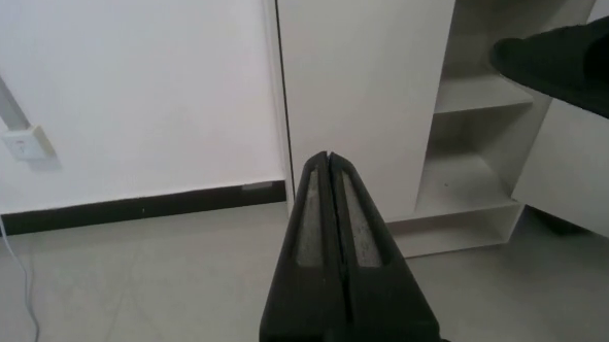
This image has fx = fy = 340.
As the crow flies, the floor @ (126,287) to the spot at pixel (106,297) is 42mm.
From the spot at pixel (398,130) to the spot at pixel (70,173) it is 750mm.
The spot at pixel (232,63) sits 715mm from the camera.
Between the spot at pixel (447,190) and the spot at pixel (98,221), the distance is 865mm.
Going straight from the spot at pixel (232,63) to the spot at pixel (101,312) covers 600mm.
